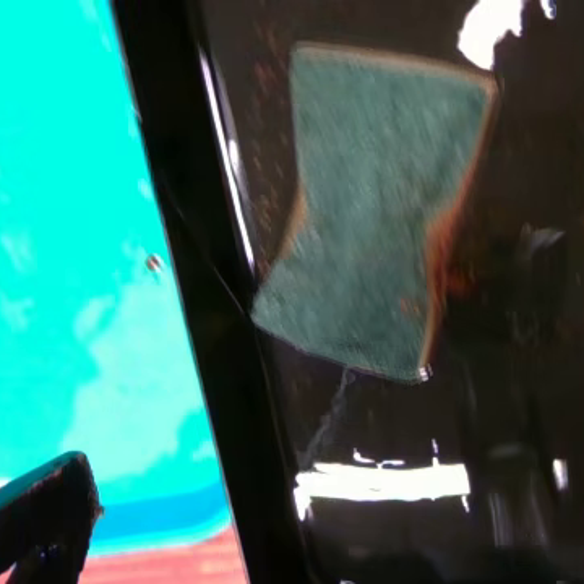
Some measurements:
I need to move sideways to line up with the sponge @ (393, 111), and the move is 0.013 meters right.
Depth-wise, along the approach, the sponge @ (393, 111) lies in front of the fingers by 0.077 meters.
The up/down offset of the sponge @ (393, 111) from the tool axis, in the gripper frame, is 0.056 meters up.
